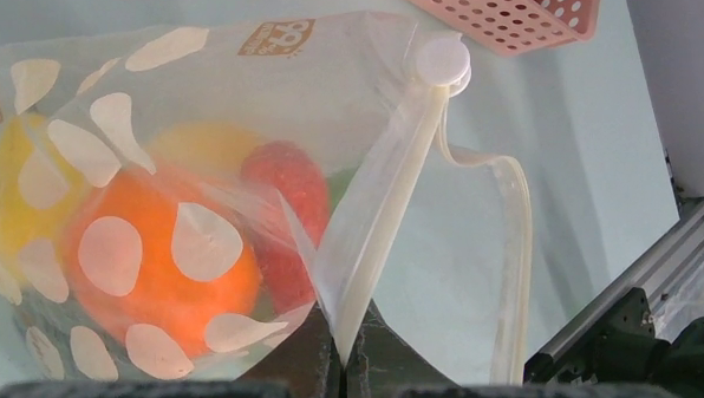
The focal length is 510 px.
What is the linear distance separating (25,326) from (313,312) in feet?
0.729

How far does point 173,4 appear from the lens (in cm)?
32.1

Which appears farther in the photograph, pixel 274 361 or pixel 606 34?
pixel 606 34

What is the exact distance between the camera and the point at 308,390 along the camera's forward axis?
0.242 ft

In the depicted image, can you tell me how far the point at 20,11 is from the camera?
0.278m

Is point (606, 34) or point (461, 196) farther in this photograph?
point (606, 34)

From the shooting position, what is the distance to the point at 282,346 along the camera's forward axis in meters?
0.096

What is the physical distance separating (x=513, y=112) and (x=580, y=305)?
216 millimetres

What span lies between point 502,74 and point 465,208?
0.437ft

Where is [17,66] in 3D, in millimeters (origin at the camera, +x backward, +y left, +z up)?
(-262, 172, 68)

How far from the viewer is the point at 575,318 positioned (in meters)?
0.521

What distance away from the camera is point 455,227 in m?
0.440

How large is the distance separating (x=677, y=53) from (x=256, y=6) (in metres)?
0.554

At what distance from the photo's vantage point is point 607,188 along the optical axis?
22.06 inches

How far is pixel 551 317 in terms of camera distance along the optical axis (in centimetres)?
50.0

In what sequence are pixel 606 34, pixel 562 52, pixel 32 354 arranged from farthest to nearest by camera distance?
pixel 606 34, pixel 562 52, pixel 32 354

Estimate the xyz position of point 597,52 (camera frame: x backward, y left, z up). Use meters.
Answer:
(-0.558, -0.266, 0.158)

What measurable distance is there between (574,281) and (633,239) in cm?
11.9

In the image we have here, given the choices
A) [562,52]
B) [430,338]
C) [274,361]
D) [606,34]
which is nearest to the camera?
[274,361]

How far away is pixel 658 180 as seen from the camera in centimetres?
61.5

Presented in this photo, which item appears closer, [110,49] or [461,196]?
[110,49]

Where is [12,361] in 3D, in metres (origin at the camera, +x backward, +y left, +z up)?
(-0.265, 0.182, -0.087)

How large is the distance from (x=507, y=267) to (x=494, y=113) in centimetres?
14.2
